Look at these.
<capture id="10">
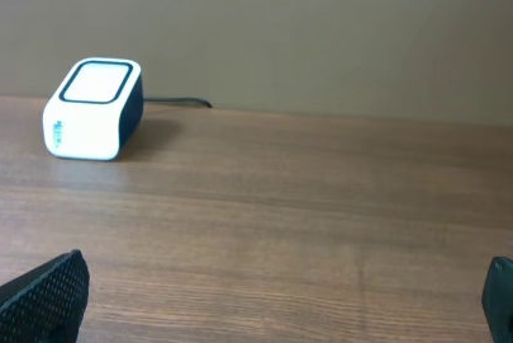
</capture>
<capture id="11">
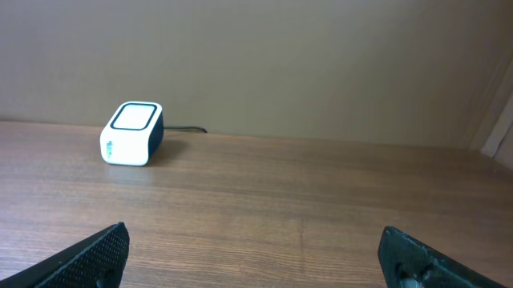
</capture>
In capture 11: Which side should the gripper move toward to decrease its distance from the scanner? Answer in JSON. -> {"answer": "left"}
